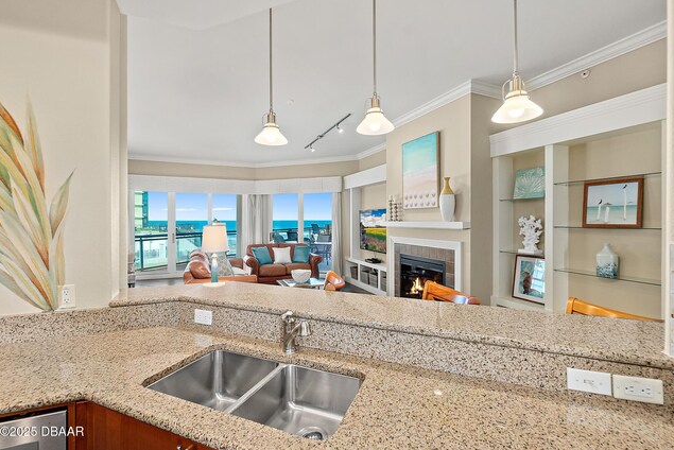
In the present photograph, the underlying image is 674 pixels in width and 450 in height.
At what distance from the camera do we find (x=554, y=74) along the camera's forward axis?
10.3ft

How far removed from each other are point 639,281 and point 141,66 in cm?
472

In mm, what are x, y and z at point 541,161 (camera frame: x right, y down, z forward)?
(2121, -653, 3277)

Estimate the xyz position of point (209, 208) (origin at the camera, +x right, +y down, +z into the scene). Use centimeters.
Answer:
(-310, -40, 772)

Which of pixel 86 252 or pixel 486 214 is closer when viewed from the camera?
pixel 86 252

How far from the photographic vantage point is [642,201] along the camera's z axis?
2.47 meters

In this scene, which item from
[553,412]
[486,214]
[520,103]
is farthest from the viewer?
[486,214]

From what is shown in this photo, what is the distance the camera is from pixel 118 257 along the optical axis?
70.4 inches

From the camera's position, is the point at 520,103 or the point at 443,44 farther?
the point at 443,44

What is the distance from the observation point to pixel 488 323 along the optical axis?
1249 mm

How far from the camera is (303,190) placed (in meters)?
7.44

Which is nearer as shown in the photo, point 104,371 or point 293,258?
point 104,371

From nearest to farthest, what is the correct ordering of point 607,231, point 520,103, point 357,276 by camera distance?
point 520,103 → point 607,231 → point 357,276

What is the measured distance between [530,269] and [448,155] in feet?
5.01

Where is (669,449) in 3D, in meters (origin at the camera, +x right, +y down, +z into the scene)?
(0.81, 0.54, 0.77)

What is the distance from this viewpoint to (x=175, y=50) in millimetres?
2804

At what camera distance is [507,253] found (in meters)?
3.50

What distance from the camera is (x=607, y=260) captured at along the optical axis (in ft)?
8.64

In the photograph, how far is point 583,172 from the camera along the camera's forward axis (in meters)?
2.94

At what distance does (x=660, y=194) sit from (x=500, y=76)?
177 cm

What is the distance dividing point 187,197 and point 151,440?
7.34 m

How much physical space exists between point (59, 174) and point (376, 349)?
1.69 m

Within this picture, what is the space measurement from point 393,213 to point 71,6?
3.86 m
